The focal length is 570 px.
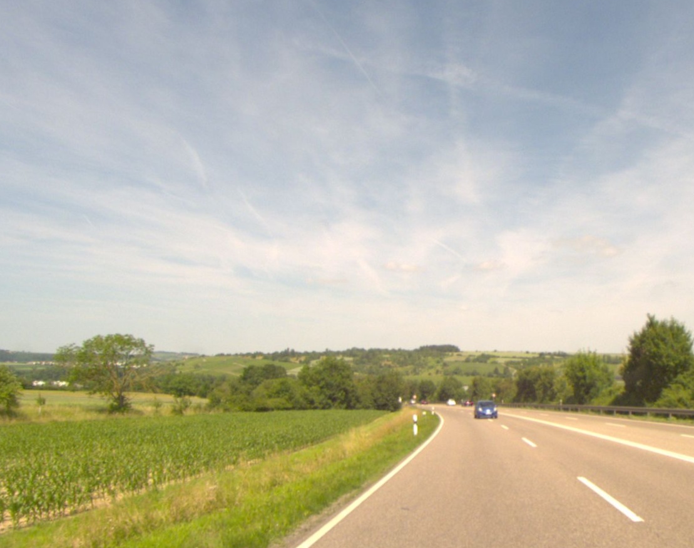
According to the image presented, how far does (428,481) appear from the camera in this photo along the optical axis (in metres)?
11.2

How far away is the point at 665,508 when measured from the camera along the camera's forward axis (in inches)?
280

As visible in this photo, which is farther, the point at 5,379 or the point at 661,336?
the point at 5,379

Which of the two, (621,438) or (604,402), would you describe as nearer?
(621,438)

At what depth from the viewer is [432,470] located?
1316cm

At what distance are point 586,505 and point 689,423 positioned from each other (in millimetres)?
24885

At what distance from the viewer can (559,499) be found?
8305 mm

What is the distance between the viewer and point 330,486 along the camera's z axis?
34.7 ft

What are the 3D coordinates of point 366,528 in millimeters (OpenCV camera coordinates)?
(231, 3324, 7196)

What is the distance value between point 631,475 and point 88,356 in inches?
3269

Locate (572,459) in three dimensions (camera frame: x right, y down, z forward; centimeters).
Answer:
(596, 478, 1375)

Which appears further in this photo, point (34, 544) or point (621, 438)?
point (621, 438)

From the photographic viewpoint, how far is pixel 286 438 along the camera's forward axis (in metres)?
32.2

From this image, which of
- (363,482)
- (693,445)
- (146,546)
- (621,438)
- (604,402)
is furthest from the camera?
(604,402)

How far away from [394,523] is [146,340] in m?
82.8

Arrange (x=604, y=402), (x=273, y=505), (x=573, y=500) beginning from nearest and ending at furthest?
(x=573, y=500), (x=273, y=505), (x=604, y=402)

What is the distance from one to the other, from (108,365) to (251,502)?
245 feet

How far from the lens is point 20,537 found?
10285 millimetres

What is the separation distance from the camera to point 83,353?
82.0 metres

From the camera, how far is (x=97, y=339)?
278 feet

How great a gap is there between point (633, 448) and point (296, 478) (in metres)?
10.2

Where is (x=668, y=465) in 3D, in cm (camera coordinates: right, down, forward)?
(744, 427, 1149)

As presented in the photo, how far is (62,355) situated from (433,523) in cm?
8577
